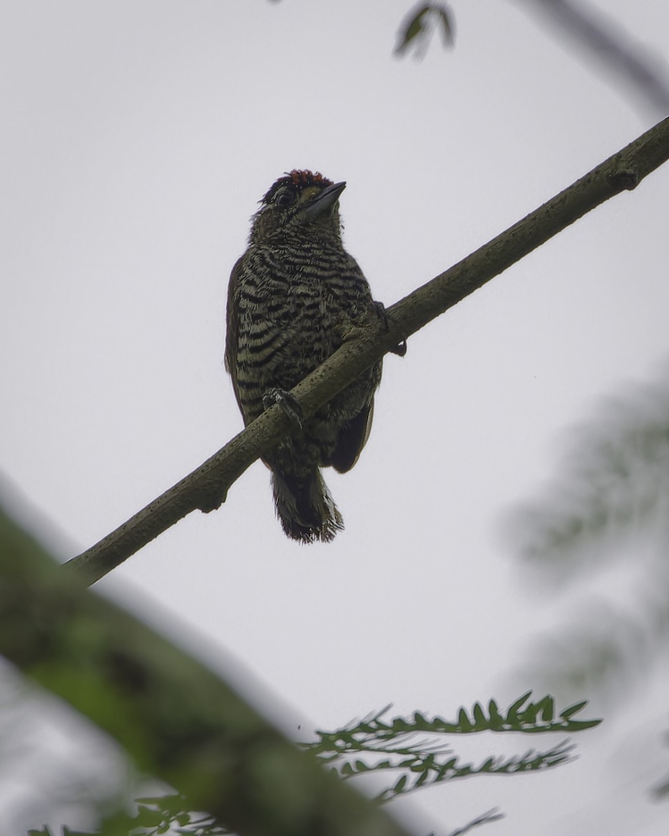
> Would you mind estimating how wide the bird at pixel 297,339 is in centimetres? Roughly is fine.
4
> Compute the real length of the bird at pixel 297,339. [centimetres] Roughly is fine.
9
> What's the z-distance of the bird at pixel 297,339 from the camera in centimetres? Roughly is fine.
38
